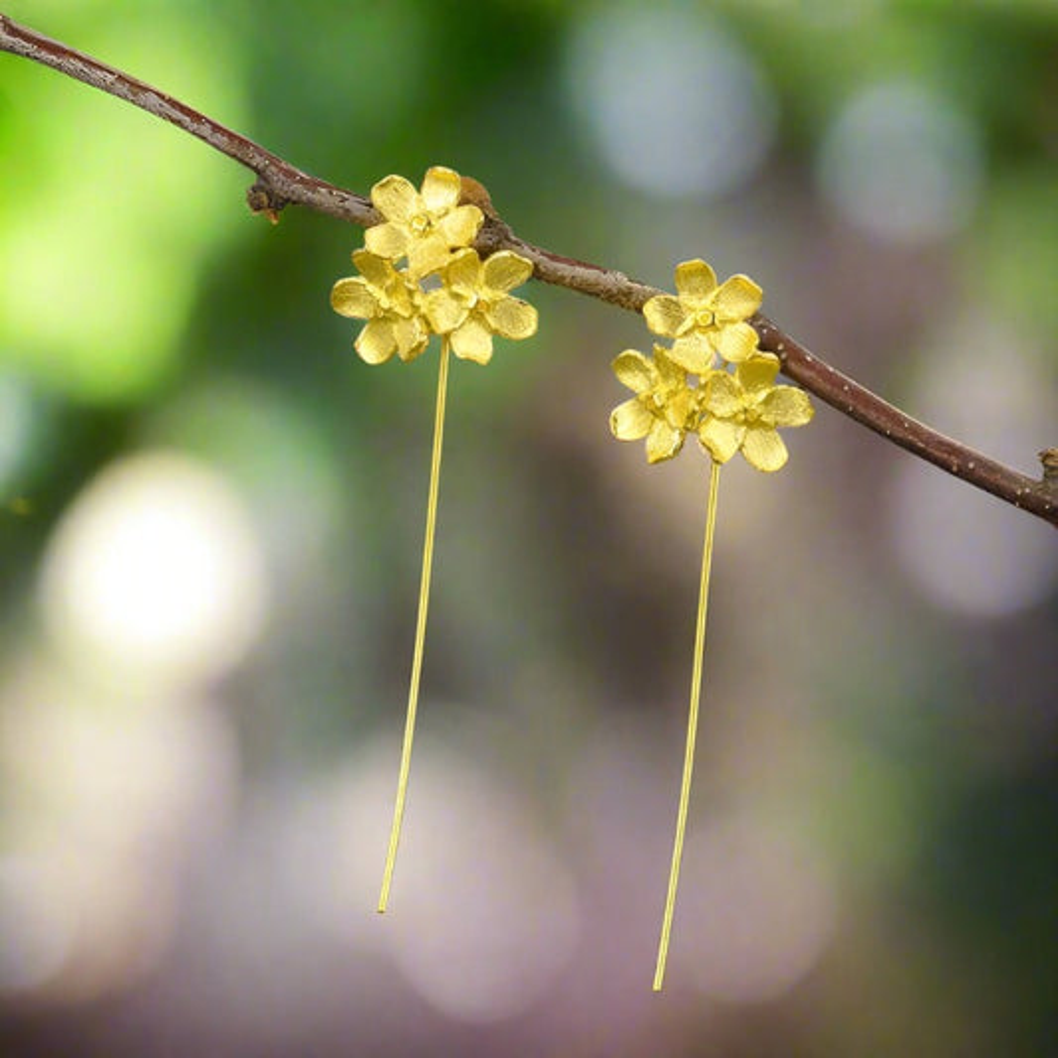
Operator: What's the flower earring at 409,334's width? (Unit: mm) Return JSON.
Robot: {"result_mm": 15}
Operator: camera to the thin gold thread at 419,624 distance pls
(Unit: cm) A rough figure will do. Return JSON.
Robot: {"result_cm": 16}
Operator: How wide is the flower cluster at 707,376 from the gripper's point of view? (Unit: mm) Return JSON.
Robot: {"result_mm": 19}
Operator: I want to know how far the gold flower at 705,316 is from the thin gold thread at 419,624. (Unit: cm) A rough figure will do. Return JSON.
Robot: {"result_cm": 4}
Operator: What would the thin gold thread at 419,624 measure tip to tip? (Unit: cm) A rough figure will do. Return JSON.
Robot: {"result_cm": 5}
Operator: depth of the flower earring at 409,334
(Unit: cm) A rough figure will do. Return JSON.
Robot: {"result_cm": 16}
